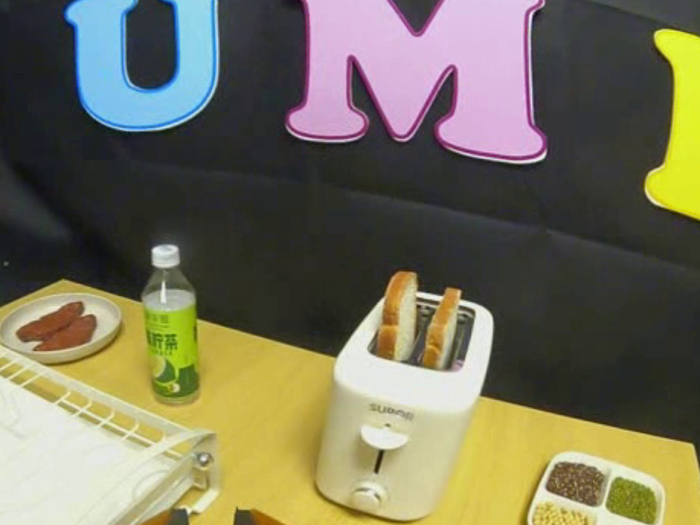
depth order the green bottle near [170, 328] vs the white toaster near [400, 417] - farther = the green bottle
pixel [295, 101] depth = 66.4 cm
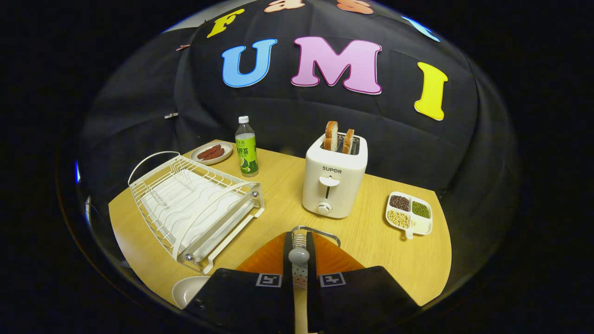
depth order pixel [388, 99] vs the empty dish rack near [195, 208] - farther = pixel [388, 99]
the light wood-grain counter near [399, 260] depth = 21.6 cm
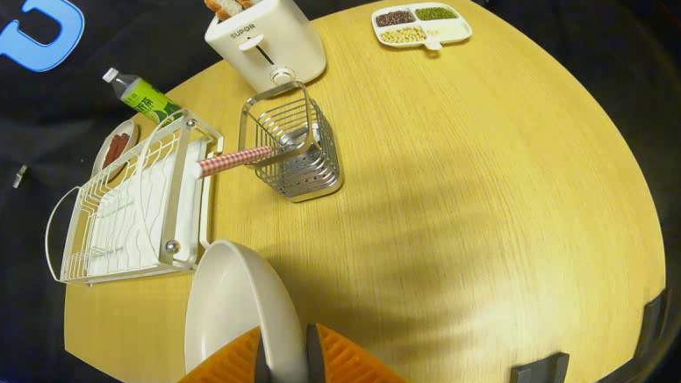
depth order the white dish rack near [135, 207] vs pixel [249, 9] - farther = the white dish rack near [135, 207]
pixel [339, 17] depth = 51.7 cm
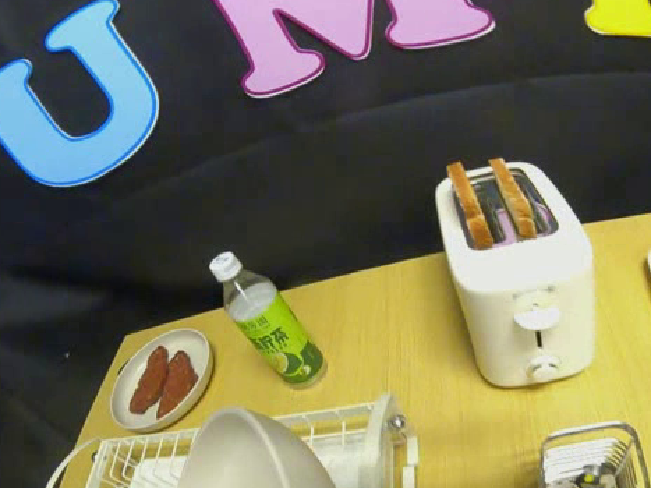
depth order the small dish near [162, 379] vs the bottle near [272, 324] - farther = the small dish
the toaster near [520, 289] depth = 33.7 cm
